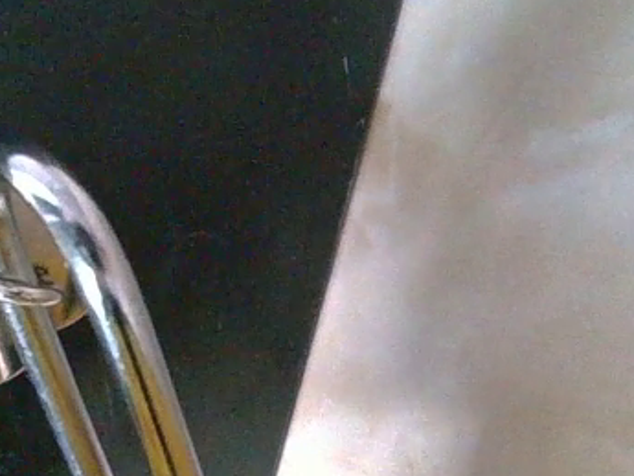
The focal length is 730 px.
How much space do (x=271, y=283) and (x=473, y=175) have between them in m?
0.04

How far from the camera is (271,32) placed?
9.6 centimetres

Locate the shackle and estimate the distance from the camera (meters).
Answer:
(125, 335), 0.063 meters

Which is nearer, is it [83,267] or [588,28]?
[83,267]

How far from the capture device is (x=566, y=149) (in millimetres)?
93

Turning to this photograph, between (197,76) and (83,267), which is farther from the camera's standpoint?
(197,76)

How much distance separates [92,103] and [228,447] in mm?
62

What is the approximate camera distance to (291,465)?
0.12 m

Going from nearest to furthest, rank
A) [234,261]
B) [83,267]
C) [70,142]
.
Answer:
[83,267]
[70,142]
[234,261]

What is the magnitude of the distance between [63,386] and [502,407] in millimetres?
58

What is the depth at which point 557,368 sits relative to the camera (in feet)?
0.31

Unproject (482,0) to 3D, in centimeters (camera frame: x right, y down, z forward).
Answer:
(2.3, -3.2, 10.2)

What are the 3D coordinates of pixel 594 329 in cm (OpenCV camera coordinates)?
(3.5, 1.2, 9.0)

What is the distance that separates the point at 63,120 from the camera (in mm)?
83

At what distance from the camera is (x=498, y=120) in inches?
3.92

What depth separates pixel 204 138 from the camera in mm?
96

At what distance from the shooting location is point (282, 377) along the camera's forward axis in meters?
0.12
